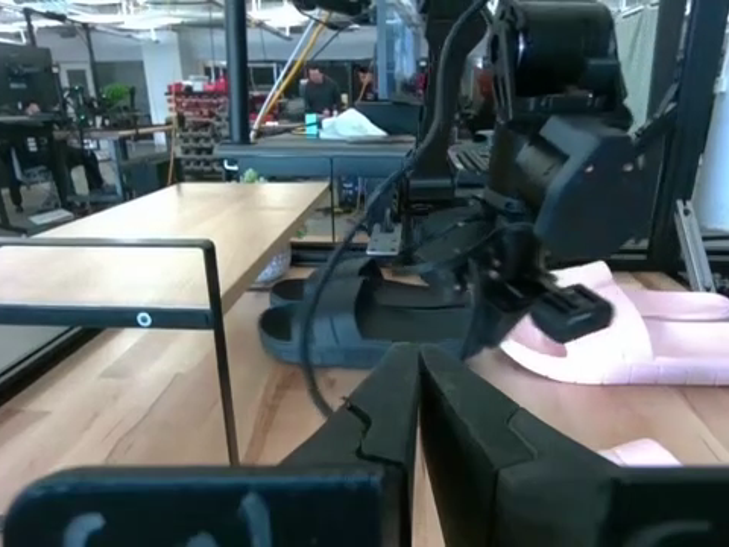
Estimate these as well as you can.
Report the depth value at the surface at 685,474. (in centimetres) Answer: 3.4 centimetres
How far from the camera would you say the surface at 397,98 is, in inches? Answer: 50.2 inches
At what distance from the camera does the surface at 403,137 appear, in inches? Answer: 49.2 inches
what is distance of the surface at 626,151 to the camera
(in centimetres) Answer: 25.9 centimetres
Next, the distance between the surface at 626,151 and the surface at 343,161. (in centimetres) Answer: 87.5 centimetres
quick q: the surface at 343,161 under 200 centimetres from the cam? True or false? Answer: true
